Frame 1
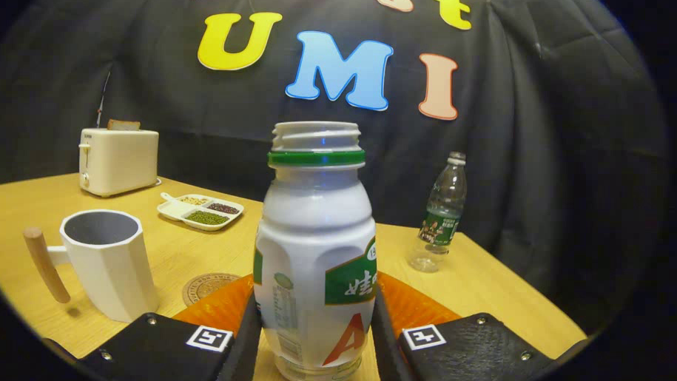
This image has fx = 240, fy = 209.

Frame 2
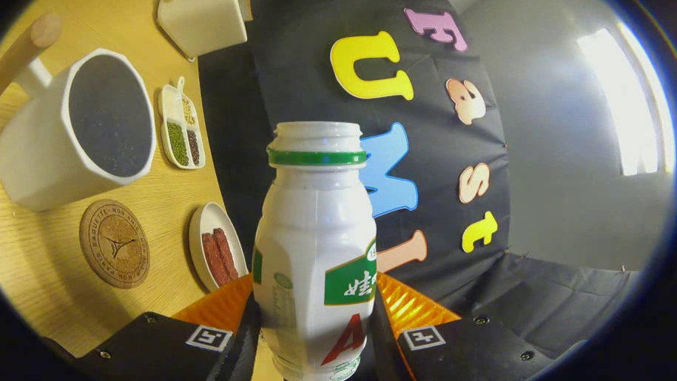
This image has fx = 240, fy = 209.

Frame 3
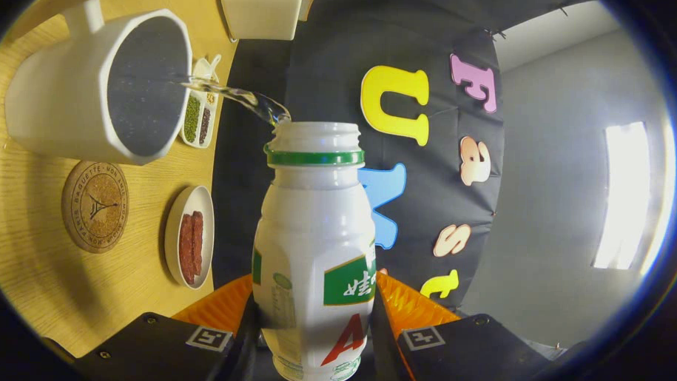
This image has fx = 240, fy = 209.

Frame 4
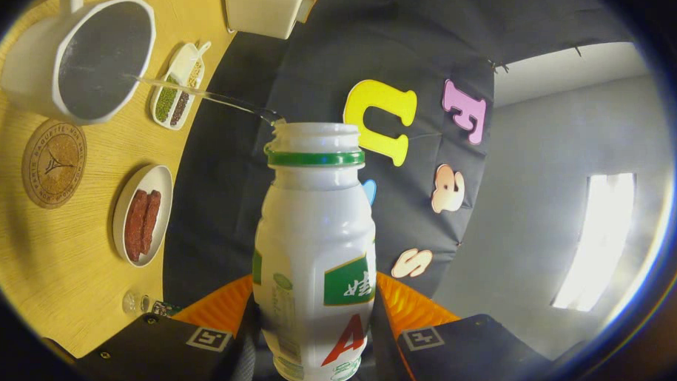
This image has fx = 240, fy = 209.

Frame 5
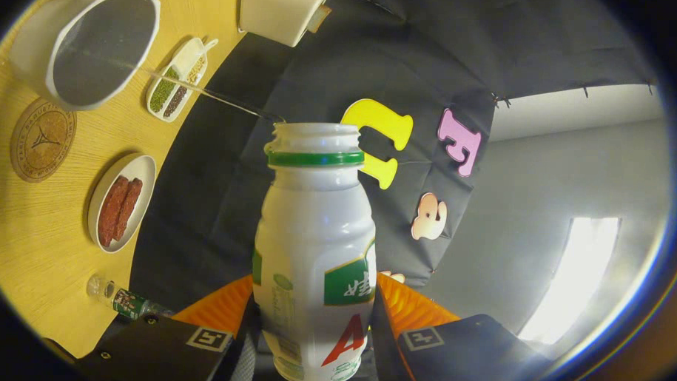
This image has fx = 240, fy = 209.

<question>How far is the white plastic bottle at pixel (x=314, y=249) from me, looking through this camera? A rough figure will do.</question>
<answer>Approx. 0.09 m</answer>
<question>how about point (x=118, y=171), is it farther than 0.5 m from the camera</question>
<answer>No</answer>
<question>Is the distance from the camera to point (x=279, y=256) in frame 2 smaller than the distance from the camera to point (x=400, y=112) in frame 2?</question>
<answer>Yes</answer>
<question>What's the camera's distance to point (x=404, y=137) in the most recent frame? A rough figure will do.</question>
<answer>Approx. 0.91 m</answer>
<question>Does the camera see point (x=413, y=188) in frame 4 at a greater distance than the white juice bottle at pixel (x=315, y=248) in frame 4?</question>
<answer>Yes</answer>
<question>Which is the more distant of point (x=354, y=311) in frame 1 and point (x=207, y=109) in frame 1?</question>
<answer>Point (x=207, y=109) in frame 1</answer>
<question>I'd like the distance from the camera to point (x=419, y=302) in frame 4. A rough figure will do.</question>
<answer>Approx. 0.10 m</answer>
